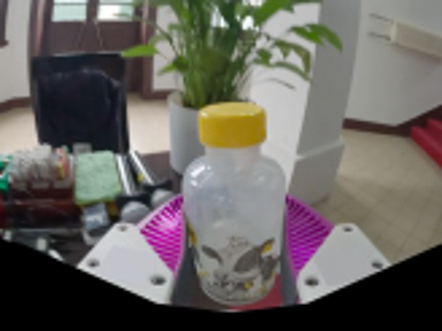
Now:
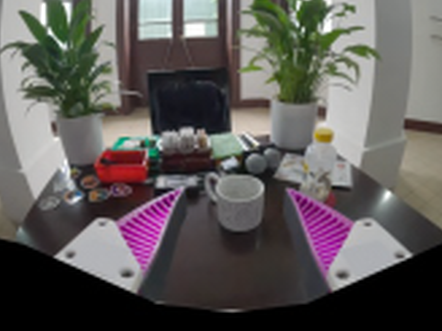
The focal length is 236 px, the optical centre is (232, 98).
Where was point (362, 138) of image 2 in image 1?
[295, 144]
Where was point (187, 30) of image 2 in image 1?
[101, 13]
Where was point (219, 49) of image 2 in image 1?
[133, 35]
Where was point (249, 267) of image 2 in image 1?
out of view
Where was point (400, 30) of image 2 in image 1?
[346, 21]
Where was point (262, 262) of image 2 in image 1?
out of view
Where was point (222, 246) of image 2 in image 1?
out of view
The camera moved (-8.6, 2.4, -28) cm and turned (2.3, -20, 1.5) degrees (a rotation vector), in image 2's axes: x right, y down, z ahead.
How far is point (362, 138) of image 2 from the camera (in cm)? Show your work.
In image 1: (295, 144)
Lens distortion: too large to triangulate
Estimated depth: about 125.7 cm
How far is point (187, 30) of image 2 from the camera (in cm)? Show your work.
In image 1: (101, 13)
Lens distortion: too large to triangulate
Estimated depth: about 365.6 cm
